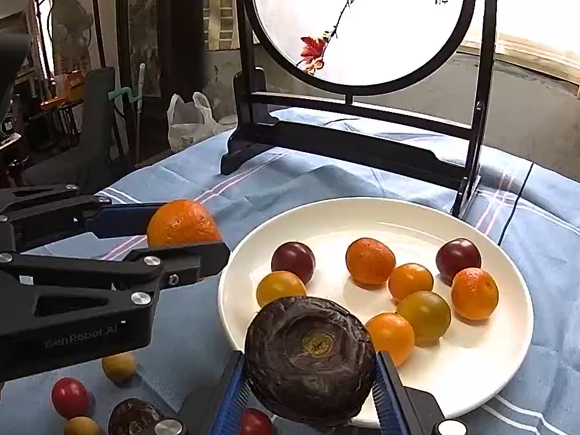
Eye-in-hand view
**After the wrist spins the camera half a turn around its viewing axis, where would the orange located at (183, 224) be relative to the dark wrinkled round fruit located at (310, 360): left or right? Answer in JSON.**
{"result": "right"}

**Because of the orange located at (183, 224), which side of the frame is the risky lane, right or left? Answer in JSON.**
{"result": "left"}

